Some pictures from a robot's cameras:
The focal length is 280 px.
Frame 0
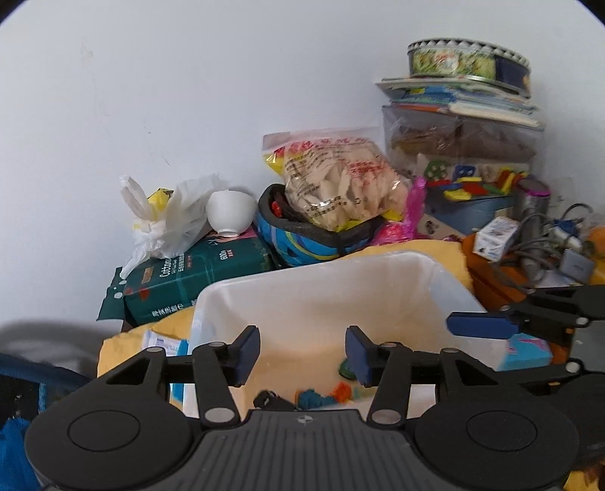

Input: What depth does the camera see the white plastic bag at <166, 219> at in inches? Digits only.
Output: 15.5
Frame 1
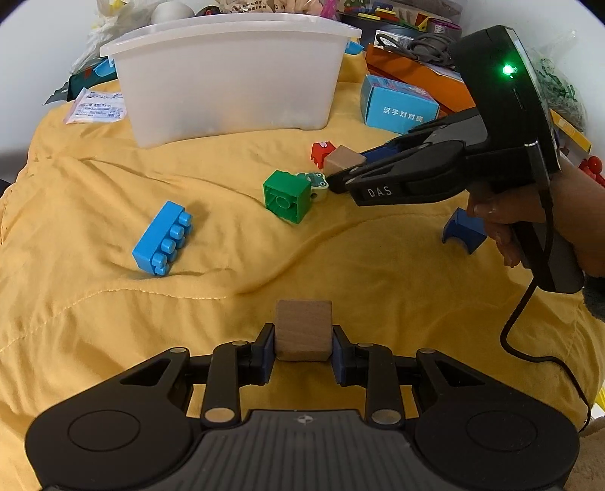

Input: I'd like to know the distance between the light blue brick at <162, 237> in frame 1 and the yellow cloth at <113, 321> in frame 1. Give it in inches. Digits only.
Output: 2.5
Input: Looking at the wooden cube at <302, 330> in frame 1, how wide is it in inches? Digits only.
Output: 1.1
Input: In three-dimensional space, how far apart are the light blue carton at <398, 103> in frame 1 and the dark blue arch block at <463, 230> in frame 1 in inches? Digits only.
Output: 8.4
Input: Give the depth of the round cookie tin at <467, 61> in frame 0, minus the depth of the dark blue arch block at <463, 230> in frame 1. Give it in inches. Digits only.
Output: 3.3
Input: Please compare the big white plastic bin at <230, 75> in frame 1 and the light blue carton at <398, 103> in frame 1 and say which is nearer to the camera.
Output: big white plastic bin
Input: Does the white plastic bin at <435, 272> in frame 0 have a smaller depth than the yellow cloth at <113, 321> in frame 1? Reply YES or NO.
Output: NO
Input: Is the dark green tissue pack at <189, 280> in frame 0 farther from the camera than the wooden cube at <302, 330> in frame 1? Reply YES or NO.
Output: YES
